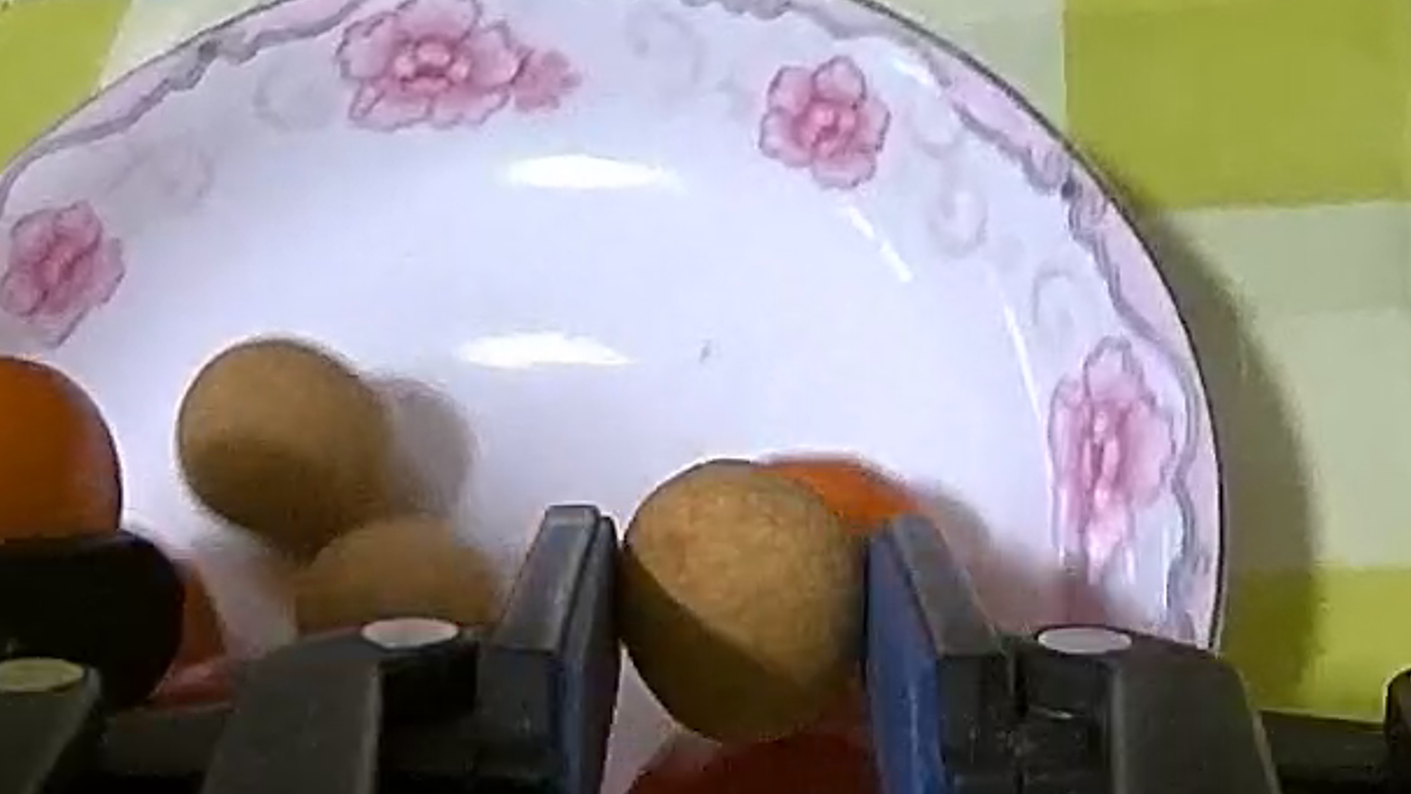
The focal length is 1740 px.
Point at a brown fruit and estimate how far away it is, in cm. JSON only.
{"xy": [743, 590], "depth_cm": 13.2}
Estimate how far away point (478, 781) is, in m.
0.09
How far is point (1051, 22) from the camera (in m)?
0.26
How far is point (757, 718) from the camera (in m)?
0.13
